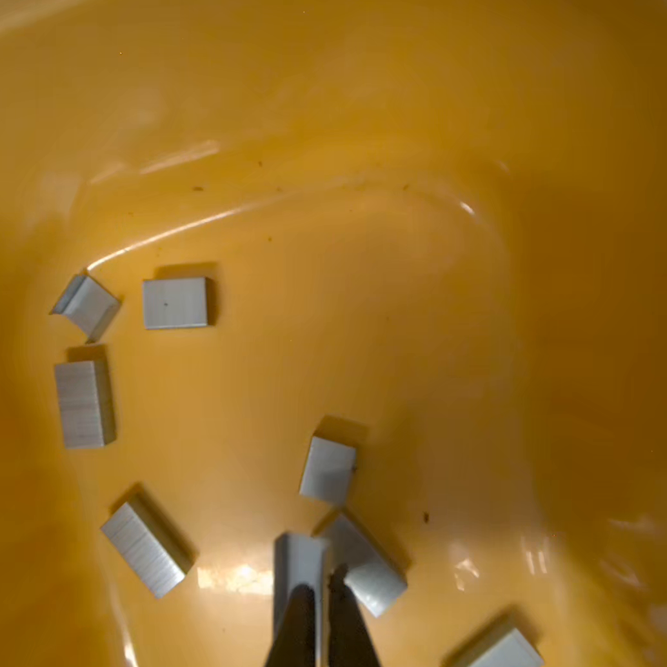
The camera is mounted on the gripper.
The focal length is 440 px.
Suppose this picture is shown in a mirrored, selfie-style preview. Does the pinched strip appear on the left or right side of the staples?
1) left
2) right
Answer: 1
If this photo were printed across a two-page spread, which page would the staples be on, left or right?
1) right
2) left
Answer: 2
